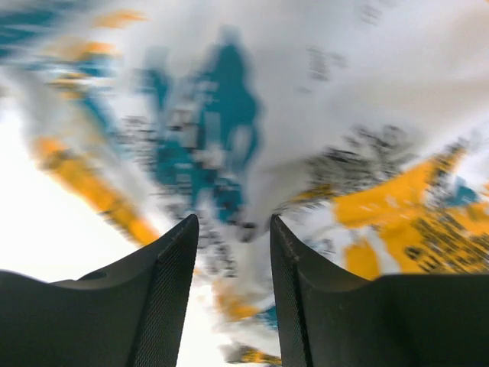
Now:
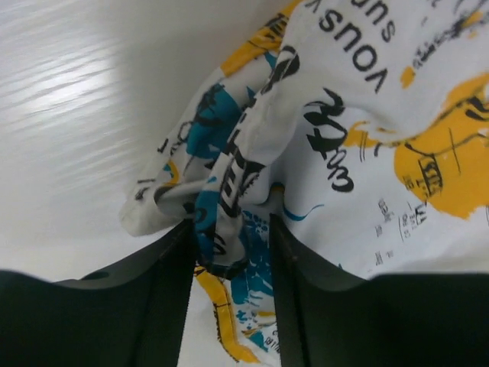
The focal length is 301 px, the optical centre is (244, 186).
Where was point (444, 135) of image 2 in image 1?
out of view
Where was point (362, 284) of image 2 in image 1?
on the gripper
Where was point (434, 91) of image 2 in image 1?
out of view
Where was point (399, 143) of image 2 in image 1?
out of view
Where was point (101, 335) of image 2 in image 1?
on the gripper
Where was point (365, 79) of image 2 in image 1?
out of view
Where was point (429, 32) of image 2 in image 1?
out of view
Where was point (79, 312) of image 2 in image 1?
on the gripper
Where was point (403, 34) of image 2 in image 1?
out of view
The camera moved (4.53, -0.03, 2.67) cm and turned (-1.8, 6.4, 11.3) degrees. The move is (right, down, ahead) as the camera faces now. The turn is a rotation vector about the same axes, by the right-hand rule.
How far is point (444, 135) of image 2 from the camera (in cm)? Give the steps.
Match in image 1: out of view, so can't triangulate
Estimated depth ≈ 14.0 cm
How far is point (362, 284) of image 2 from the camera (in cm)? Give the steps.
Match in image 1: it moves with the camera, so can't triangulate
Estimated depth ≈ 4.0 cm
